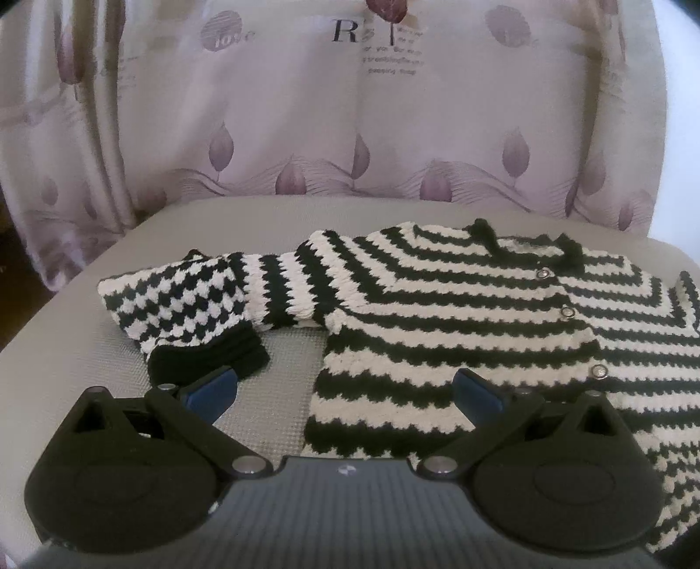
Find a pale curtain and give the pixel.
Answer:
(350,131)

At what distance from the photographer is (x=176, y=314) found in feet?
0.793

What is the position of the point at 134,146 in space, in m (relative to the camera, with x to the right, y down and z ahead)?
(-0.389, -0.271, 0.483)

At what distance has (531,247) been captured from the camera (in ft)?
1.269

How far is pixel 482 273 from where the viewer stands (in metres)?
0.339

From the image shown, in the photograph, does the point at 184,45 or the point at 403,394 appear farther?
the point at 184,45

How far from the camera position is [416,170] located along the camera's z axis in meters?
0.511

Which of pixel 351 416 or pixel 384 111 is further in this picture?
pixel 384 111

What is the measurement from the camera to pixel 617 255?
37.1 cm

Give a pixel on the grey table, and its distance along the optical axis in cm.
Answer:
(219, 226), 45.6 cm

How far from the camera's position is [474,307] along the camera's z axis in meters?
0.288

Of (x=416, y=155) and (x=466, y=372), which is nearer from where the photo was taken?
(x=466, y=372)

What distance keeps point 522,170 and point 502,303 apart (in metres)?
0.338

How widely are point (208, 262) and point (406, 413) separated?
0.182m

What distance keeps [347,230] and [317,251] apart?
92 mm

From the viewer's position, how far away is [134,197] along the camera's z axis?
54.5cm

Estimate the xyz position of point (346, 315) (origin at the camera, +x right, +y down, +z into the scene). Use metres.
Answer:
(0.003, 0.018, 0.265)

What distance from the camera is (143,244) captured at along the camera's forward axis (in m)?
0.429

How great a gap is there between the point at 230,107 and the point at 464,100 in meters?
0.385
